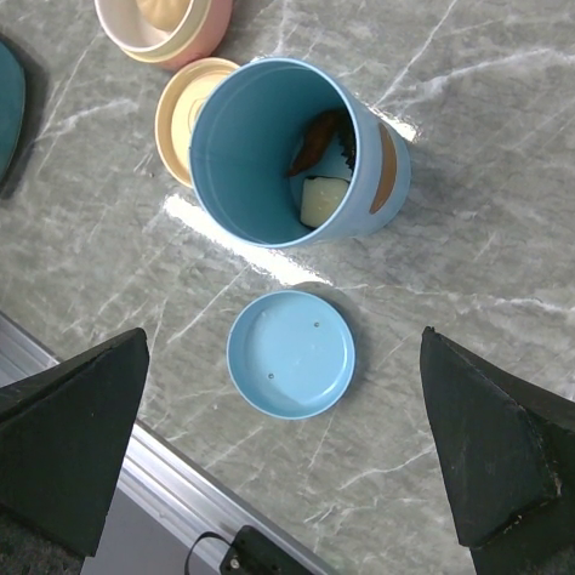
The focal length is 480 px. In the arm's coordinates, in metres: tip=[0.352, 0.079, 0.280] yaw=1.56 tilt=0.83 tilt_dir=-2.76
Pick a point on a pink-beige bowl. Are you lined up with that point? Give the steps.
Pink-beige bowl: at (200, 29)
Where the gripper would land if lowered vertically: (419, 265)
Error right in the image ≈ -0.178 m
Error up in the image ≈ 0.196 m
Image right, in the arm's axes = (cos(yaw), sin(yaw)) = (cos(1.56), sin(1.56)) = (0.011, 1.000)
Image up, in the arm's axes = (-sin(yaw), cos(yaw)) = (-1.000, 0.011)
Move = error right × image right + error up × image up = -0.178 × (0.011, 1.000) + 0.196 × (-1.000, 0.011) = (-0.198, -0.176) m
Goal = tip + move = (0.352, 0.079) + (-0.198, -0.176) = (0.154, -0.097) m
Length of the move = √((-0.198)² + (-0.176)²) = 0.265 m
Lined up (within 0.02 m)? 0.265 ≥ 0.02, so no
